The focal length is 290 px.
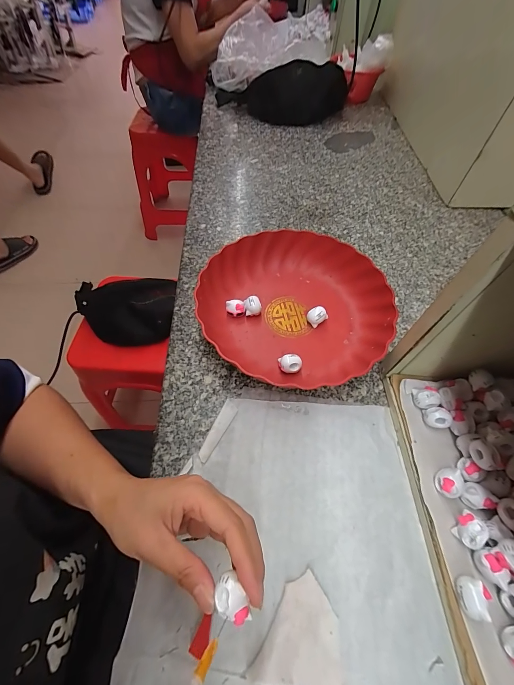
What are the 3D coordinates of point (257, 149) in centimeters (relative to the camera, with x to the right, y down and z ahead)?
(0.0, -45.2, 67.6)

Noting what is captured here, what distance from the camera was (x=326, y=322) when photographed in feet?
1.277

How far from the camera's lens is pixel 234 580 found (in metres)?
0.174

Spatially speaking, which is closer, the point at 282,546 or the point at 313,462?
the point at 282,546

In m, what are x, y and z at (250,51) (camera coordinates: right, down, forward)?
(-0.016, -0.714, 0.708)

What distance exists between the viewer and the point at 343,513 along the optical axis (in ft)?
0.892

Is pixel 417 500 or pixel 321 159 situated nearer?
pixel 417 500

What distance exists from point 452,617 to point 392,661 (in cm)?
5.8

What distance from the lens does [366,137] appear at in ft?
2.383

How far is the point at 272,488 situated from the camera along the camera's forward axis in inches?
11.07

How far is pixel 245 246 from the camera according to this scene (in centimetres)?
41.6

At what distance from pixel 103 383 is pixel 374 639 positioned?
0.655 m

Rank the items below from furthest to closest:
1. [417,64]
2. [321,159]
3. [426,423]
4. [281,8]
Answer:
[281,8], [417,64], [321,159], [426,423]

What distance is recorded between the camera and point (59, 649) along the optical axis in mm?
214

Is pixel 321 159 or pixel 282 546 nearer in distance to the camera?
pixel 282 546

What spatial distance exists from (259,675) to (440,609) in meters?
0.152

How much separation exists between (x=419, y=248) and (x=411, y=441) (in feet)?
1.146

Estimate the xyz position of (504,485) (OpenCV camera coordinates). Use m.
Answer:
(0.225, 0.130, 0.263)

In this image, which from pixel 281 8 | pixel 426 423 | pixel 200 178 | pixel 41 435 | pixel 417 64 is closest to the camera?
pixel 41 435

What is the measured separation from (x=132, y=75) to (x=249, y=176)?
3.982 feet

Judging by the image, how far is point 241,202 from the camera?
55.0cm

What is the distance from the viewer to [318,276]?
1.437 ft

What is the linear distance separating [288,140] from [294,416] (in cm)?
69.6
